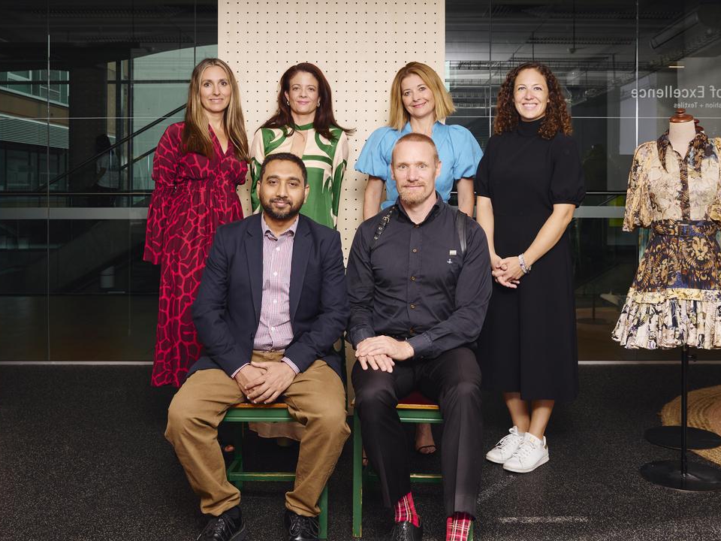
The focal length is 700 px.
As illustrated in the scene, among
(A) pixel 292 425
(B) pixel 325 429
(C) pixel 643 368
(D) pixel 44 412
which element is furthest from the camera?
(C) pixel 643 368

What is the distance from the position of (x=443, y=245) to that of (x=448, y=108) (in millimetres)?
908

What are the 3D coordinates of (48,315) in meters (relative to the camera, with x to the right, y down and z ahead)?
(-2.59, 0.37, 5.83)

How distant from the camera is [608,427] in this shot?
391 cm

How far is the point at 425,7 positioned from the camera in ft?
12.6

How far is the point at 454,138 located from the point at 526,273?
73cm

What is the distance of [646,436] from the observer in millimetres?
3717

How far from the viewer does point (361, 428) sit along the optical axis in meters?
2.48

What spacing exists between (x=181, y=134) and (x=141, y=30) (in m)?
2.80

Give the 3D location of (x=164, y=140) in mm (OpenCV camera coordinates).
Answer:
(-945, -627, 3381)

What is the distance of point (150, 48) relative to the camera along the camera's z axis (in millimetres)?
5680

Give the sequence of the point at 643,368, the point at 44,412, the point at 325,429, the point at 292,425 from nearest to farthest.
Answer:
1. the point at 325,429
2. the point at 292,425
3. the point at 44,412
4. the point at 643,368

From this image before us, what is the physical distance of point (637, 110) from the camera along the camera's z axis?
18.7ft

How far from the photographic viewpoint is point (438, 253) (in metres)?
2.75

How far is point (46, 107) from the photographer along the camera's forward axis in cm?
569

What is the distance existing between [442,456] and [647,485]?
3.89 feet

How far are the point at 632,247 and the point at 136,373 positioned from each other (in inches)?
163

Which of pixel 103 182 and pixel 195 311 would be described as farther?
pixel 103 182

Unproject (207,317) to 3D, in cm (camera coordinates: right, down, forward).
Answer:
(-58, 18, 265)

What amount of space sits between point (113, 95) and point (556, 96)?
3.95 meters

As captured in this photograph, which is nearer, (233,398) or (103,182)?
(233,398)

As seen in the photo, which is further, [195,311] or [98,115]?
[98,115]

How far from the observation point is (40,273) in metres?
5.77
